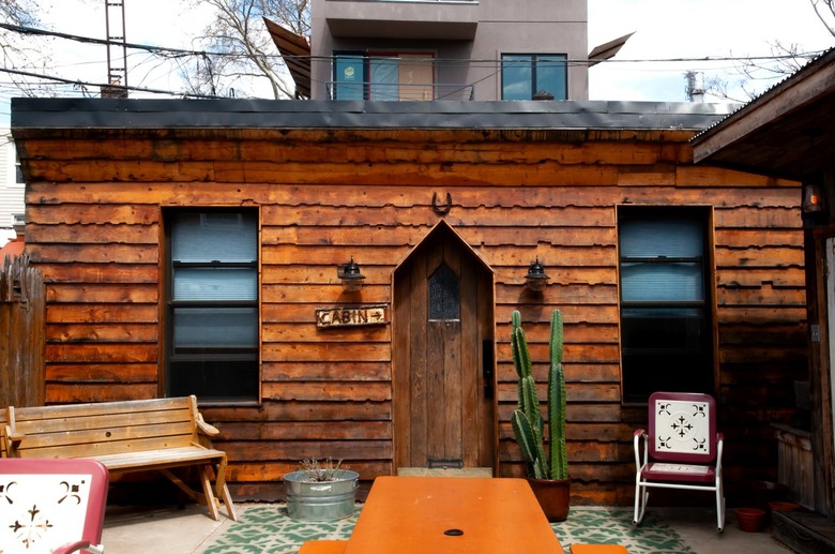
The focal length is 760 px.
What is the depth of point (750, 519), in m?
5.50
